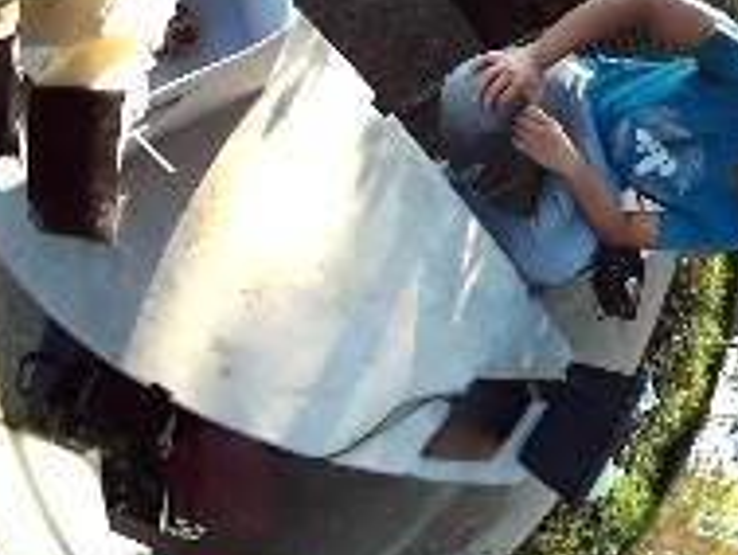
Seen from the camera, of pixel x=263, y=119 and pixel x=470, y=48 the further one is pixel x=470, y=48.
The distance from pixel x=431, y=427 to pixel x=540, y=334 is 42.1 cm.
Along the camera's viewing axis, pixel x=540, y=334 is 79.2 cm out.
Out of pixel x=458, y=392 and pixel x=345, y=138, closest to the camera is pixel x=345, y=138.
